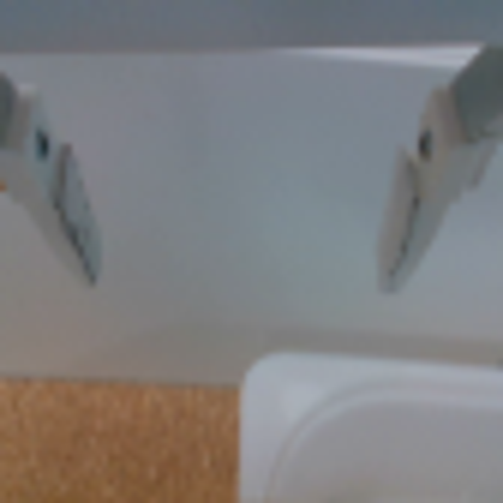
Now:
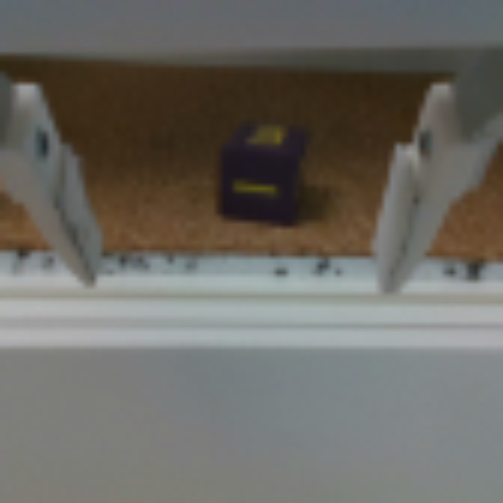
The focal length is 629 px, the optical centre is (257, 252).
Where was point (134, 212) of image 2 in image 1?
out of view
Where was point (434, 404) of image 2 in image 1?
[421, 106]
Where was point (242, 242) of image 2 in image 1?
out of view
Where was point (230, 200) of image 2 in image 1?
out of view
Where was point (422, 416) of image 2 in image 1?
[410, 112]
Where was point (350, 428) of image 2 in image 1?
[352, 116]
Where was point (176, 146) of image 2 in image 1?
out of view
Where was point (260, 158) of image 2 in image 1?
out of view
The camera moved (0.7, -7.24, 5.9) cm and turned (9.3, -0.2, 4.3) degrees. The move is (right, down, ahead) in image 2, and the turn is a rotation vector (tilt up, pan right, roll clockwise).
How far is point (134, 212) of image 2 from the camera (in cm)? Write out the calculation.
Same point in image 1: out of view, so can't triangulate
Depth: about 28.7 cm
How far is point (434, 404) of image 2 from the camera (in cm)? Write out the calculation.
Same point in image 1: (421, 106)
Lens distortion: small
Without the rotation = (421, 106) rotated by (-9.3, 0.2, -4.3) degrees = (412, 199)
Parallax in y = 199 - 404 = -205 px
Pixels from centre = 199 - 252 = -53 px
Depth = (focal length * move down - pixels from centre * move ahead) / parallax = (629 * (-7.24) - (-53) * 5.9) / (-205) = (-4553.96 - (-312.7)) / (-205) = -4241.26 / (-205) = 20.7 cm
